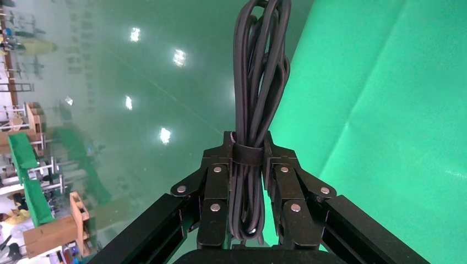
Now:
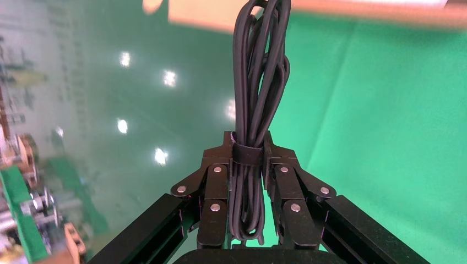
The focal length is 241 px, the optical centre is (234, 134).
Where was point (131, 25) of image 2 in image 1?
out of view
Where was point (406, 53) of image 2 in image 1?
out of view
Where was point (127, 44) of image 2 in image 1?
[144, 15]
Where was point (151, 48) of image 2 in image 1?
[171, 18]
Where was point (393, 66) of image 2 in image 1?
out of view
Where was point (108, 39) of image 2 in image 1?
[123, 11]
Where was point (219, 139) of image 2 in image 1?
hidden
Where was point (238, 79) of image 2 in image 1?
on the gripper
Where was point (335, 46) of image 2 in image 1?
out of view
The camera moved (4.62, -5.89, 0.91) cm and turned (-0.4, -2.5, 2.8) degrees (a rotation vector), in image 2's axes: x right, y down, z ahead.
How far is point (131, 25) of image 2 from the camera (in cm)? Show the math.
Same point in image 1: out of view, so can't triangulate
Estimated depth ≈ 50.0 cm
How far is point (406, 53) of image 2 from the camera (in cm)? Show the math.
Same point in image 1: out of view, so can't triangulate
Estimated depth ≈ 23.5 cm
